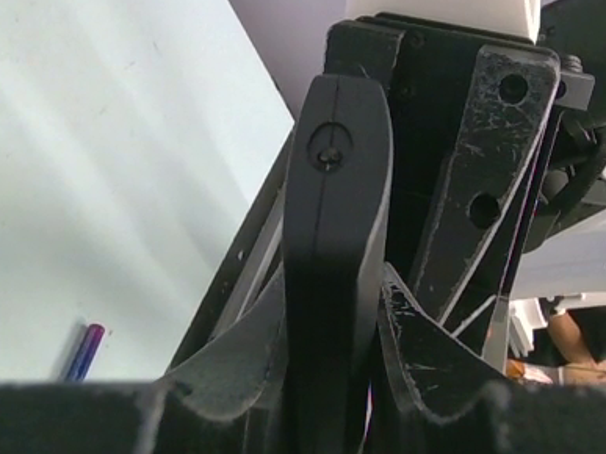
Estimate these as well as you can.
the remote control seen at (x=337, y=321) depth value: 8.5 centimetres.
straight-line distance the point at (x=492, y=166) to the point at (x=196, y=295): 37.6 centimetres.
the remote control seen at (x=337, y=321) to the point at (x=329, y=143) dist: 2.5 centimetres.
